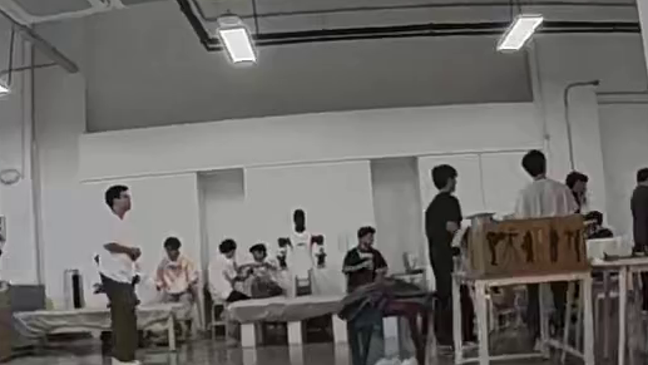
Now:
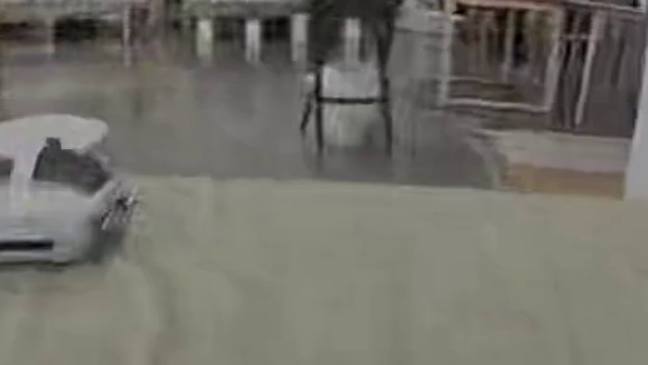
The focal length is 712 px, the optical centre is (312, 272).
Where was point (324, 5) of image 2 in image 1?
[360, 306]
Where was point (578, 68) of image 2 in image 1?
[612, 327]
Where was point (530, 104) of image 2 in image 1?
out of view
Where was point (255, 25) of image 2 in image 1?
[296, 327]
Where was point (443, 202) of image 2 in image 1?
out of view
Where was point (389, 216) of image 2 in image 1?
out of view
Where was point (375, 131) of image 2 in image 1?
out of view
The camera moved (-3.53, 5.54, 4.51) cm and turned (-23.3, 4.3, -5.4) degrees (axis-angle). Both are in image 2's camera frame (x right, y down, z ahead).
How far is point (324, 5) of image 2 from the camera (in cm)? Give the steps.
In image 1: (360, 306)
Lens distortion: too large to triangulate
Estimated depth ≈ 289.8 cm
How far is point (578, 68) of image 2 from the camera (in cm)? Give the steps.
In image 1: (612, 327)
Lens distortion: too large to triangulate
Estimated depth ≈ 450.7 cm
